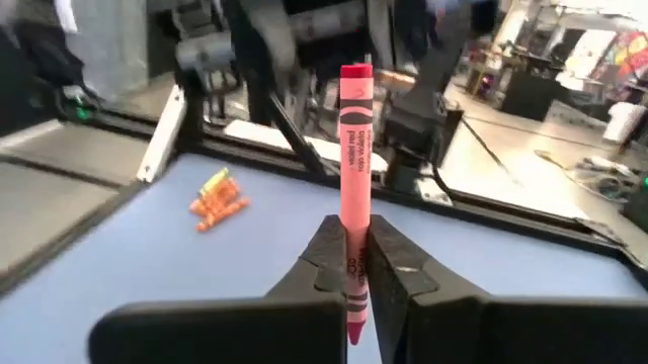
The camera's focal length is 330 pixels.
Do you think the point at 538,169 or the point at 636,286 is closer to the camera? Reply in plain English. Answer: Out of the point at 538,169 and the point at 636,286, closest to the camera is the point at 636,286.
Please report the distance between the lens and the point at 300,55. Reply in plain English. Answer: Along the camera's viewing axis, the point at 300,55 is 17.3 cm out.
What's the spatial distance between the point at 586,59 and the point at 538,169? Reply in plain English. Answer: The distance separating the point at 586,59 and the point at 538,169 is roughly 211.4 cm.
